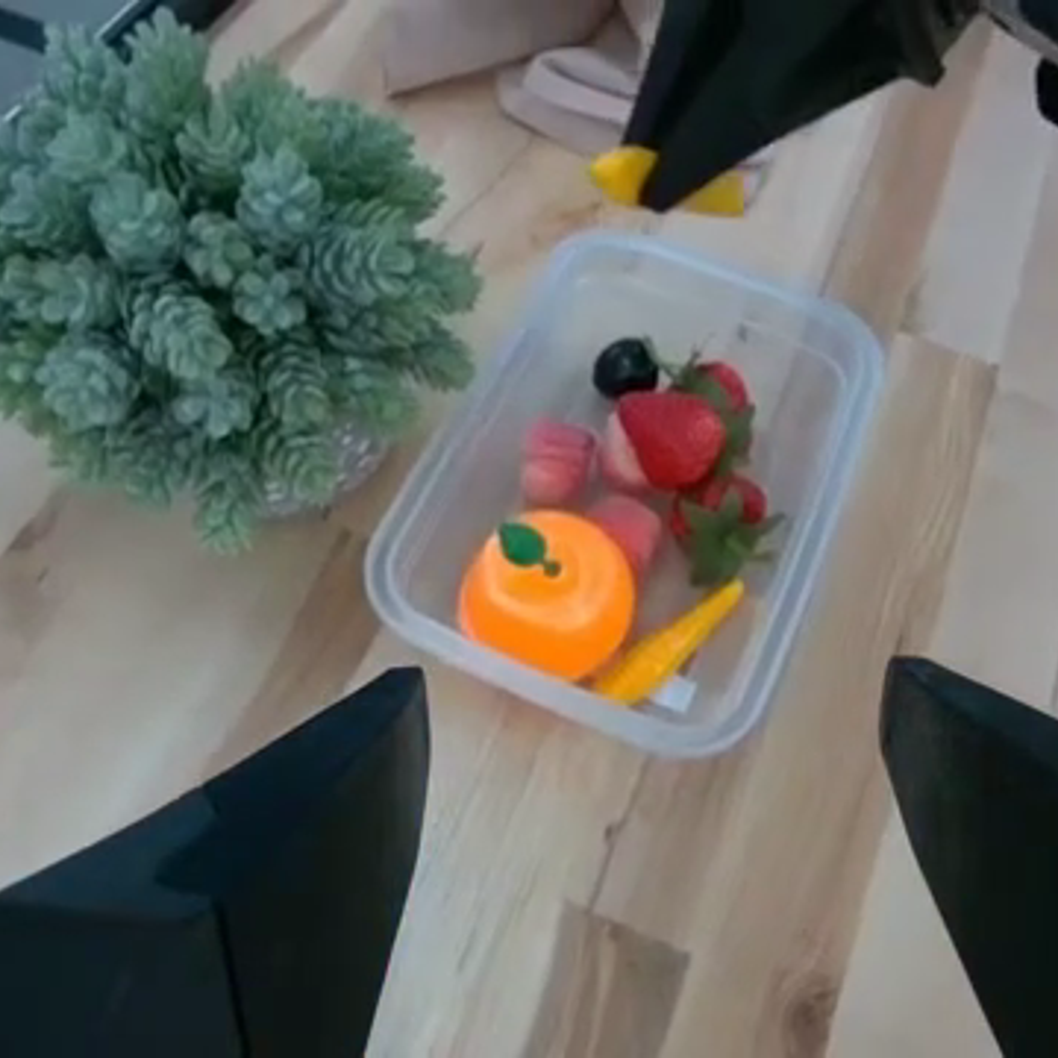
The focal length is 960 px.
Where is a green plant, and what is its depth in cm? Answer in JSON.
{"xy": [180, 263], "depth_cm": 23.9}
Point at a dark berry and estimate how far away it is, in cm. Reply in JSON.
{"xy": [627, 371], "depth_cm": 35.4}
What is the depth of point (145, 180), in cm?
22.5
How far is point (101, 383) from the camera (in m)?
0.23
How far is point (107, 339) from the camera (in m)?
0.23
